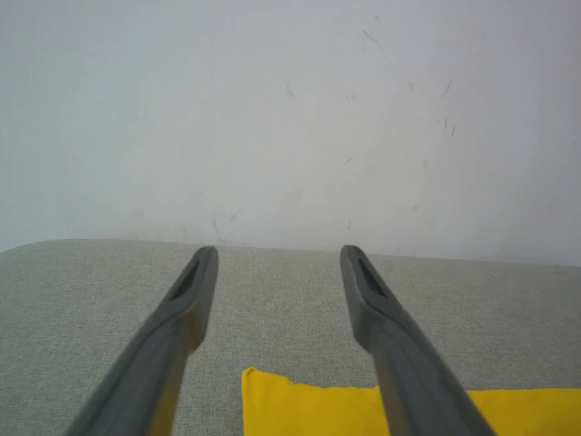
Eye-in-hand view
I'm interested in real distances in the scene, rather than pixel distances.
**Question:** Estimate the distance that separates point [91, 154] and point [101, 216]. Reply in plain English.
**Answer:** I'd say 12.5 cm.

**Question:** Is point [91, 154] in excess of 28 cm from the lens?
**Answer:** Yep.

**Question:** Camera-to-point [536, 388] range? Reply in plain English.
**Answer:** 27.3 cm from the camera.

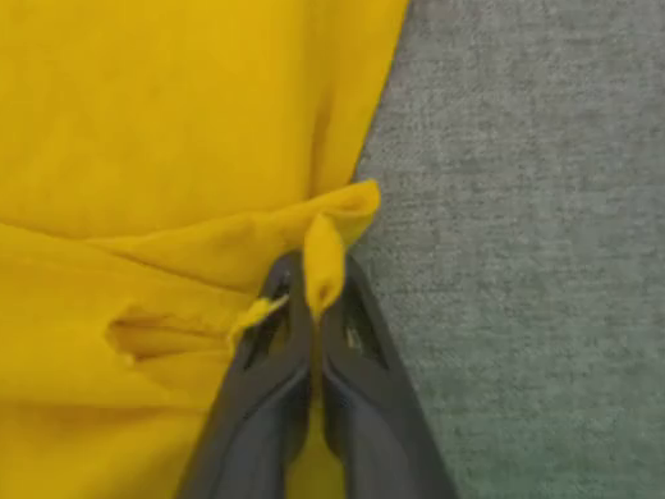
**Question:** Estimate the distance that separates point [512, 406] and point [250, 155]. Reply in plain English.
**Answer:** I'd say 5.8 cm.

**Question:** Is point [250, 155] in excess of 8 cm from the lens?
**Answer:** Yep.

**Question:** Camera-to-point [532, 297] range? Reply in plain English.
**Answer:** 10.5 cm from the camera.

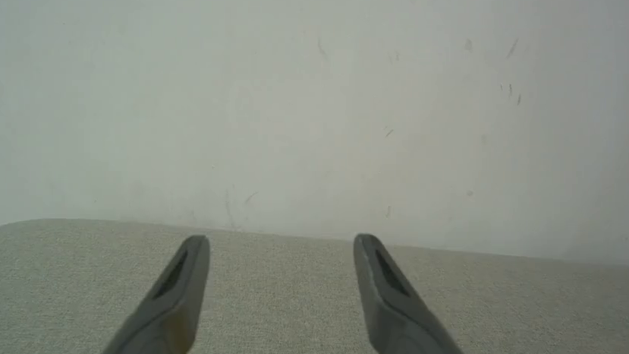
**Question:** Estimate the distance that separates point [319, 295] and point [280, 43]. Reply in plain English.
**Answer:** I'd say 34.5 cm.

**Question:** Is point [278, 271] in excess of 20 cm from the lens?
**Answer:** Yep.

**Question:** Camera-to-point [514, 79] range? Reply in plain English.
**Answer:** 55.0 cm from the camera.

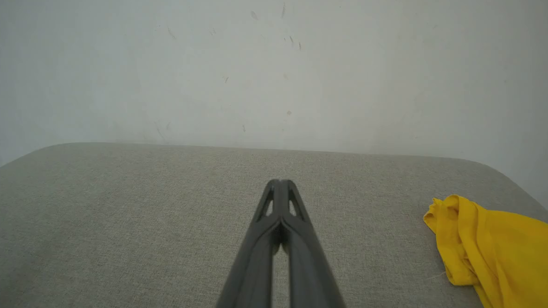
**Question:** Estimate the distance that separates point [29, 217] and point [203, 263]. Reply in plain English.
**Answer:** I'd say 27.9 cm.

**Question:** Is point [358, 100] in excess of 90 cm from the lens?
**Answer:** Nope.

**Question:** Camera-to-point [438, 242] range? Reply in plain English.
**Answer:** 24.4 cm from the camera.

